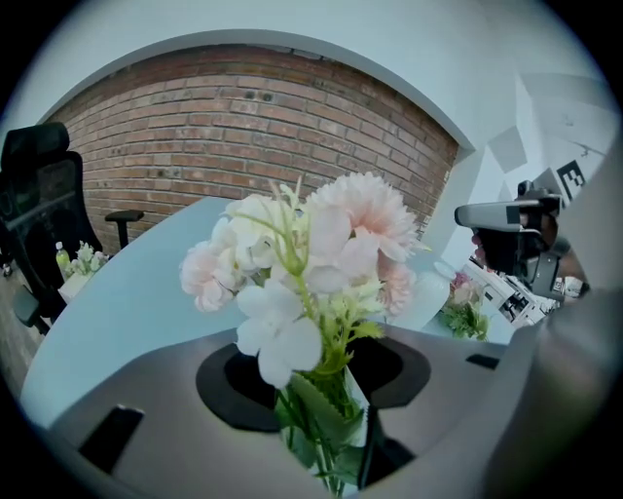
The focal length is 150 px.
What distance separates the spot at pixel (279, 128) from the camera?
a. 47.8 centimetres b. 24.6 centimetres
a. 47.8 centimetres
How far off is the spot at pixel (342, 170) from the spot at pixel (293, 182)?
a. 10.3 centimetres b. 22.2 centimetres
b. 22.2 centimetres
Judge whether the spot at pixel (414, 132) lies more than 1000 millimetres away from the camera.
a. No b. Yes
a. No
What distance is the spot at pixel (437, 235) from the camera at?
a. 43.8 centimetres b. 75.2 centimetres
b. 75.2 centimetres
